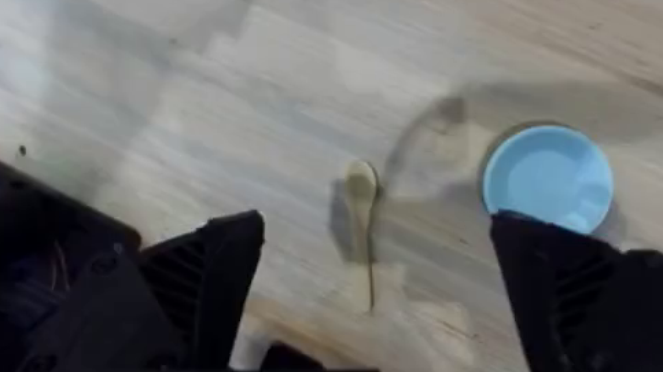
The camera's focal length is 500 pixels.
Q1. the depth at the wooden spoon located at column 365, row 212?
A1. approx. 0.35 m

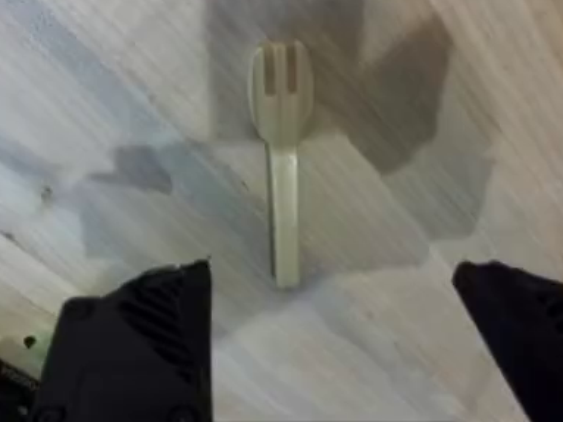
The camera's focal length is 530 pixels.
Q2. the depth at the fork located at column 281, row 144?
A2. approx. 0.23 m

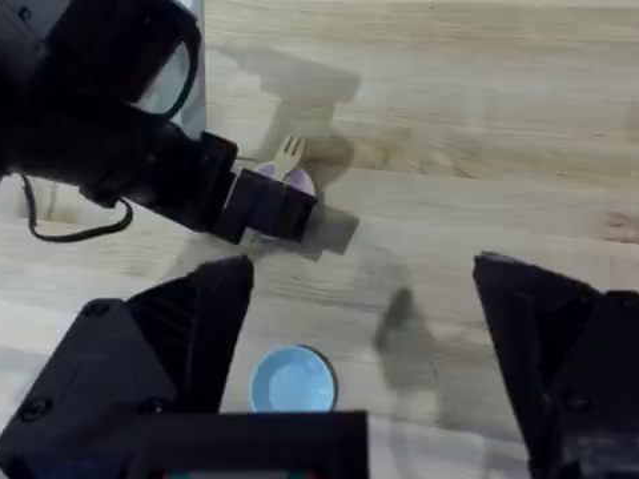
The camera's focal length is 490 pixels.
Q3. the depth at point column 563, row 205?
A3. approx. 0.42 m

